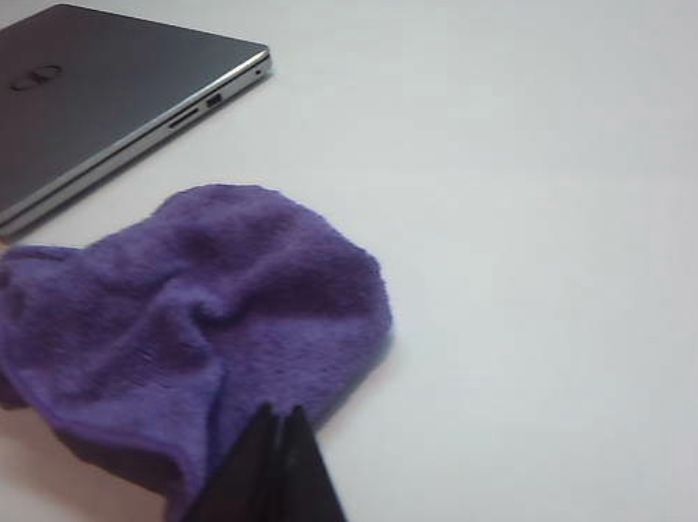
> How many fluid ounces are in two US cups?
Two US cups contain 16 US fluid ounces.
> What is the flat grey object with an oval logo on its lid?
A closed laptop
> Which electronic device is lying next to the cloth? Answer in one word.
Laptop
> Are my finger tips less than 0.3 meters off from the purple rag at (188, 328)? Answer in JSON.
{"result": true}
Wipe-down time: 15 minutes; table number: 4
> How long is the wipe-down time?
15 minutes
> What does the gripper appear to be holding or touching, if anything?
The gripper's tips are over the purple cloth and may be touching it, but it's not clear that they are holding it.
